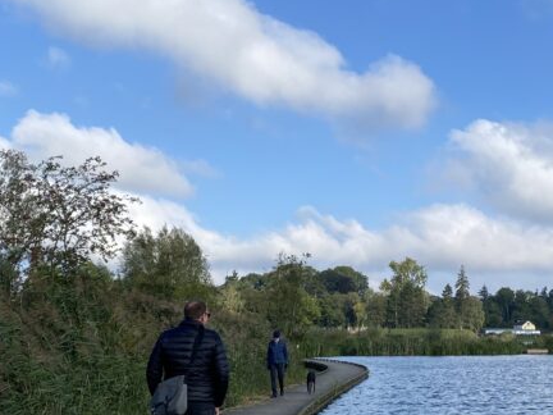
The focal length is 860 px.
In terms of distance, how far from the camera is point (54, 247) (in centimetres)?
1890

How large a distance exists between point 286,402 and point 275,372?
1.40m

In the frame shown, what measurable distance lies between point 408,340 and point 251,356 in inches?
1900

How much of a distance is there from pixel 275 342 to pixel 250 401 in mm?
1755

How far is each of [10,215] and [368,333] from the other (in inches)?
2084

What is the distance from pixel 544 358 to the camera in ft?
235

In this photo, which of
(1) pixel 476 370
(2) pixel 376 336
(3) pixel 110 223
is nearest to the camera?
(3) pixel 110 223

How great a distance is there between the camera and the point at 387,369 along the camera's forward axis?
51004 millimetres

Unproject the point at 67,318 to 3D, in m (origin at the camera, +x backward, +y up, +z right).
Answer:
(-13.01, -1.61, -3.00)

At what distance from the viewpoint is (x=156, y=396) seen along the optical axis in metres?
7.89

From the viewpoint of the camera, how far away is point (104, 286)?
17.0 m

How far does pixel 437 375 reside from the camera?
4549 centimetres

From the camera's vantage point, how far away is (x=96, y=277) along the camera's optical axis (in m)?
17.9

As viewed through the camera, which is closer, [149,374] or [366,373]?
[149,374]

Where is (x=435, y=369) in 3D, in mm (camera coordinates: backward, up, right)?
(-52330, -9973, 9836)

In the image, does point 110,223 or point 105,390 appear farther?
point 110,223

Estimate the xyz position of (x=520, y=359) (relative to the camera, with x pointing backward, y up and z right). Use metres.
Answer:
(-68.30, -12.36, 19.81)

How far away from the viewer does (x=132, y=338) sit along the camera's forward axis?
1510 centimetres

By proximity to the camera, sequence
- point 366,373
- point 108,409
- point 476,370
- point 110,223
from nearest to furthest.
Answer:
1. point 108,409
2. point 110,223
3. point 366,373
4. point 476,370

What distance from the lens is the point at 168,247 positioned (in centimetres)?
3049

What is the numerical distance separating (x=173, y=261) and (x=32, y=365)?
62.3 ft

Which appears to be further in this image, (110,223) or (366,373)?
(366,373)

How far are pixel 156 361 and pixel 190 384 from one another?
376 millimetres
